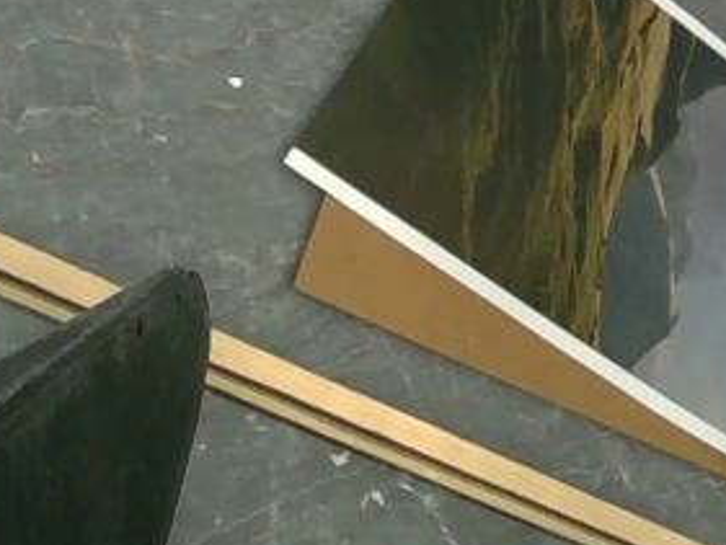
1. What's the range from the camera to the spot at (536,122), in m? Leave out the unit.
0.664
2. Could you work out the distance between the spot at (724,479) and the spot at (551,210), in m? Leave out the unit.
0.181
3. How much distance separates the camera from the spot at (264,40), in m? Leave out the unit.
0.614
